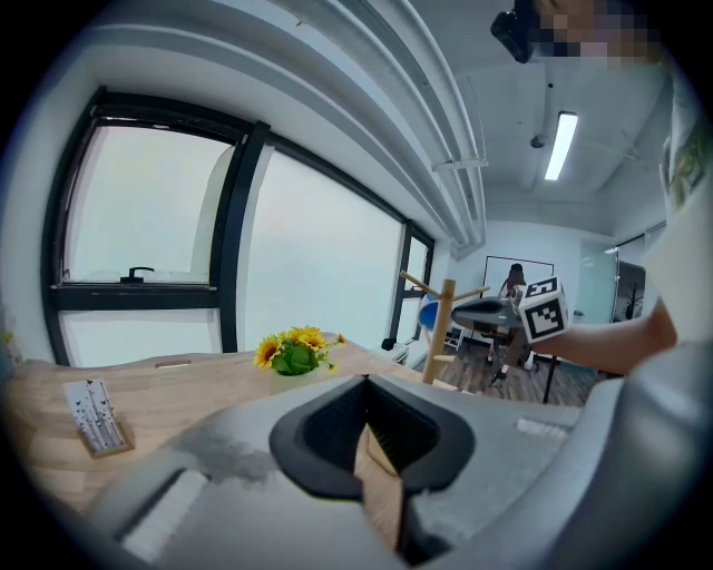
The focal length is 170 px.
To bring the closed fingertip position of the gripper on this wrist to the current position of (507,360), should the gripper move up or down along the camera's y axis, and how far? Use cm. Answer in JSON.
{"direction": "down", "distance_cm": 7.5}

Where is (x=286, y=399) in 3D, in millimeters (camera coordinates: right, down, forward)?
(-38, 56, 73)

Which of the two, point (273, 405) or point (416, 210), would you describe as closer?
point (273, 405)

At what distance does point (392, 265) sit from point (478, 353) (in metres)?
2.286

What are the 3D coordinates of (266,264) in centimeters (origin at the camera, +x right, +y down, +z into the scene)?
(-54.0, -14.5, 88.3)

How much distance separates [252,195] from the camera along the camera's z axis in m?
0.721

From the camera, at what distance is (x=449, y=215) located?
75.84 inches

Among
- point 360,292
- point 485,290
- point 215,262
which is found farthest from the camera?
point 360,292

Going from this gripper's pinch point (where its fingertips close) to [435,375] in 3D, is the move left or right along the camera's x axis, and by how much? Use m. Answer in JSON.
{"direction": "right", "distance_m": 0.116}

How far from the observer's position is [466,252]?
2.881 m

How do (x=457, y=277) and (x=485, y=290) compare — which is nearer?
(x=485, y=290)

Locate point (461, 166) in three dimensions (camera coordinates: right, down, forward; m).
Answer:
(0.737, -0.907, 0.961)

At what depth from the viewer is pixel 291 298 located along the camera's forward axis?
1031 millimetres

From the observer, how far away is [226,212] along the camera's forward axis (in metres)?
0.598

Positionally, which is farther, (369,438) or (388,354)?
(388,354)

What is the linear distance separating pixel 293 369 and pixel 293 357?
27 mm

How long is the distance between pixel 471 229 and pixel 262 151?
110.12 inches

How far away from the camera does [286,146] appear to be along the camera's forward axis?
0.739 meters

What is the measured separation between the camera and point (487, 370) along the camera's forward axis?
1932 millimetres

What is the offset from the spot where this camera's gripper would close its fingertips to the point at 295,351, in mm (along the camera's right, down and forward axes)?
(-160, 90, 253)

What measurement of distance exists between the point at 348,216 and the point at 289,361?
1.174 meters

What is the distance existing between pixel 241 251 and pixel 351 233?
827 mm

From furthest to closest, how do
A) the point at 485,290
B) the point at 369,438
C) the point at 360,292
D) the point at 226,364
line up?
1. the point at 360,292
2. the point at 226,364
3. the point at 369,438
4. the point at 485,290

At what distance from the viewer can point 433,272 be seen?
2.576m

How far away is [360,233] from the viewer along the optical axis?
54.82 inches

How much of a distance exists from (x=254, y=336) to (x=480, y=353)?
3.268 m

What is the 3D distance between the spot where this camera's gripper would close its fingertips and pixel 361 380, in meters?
0.014
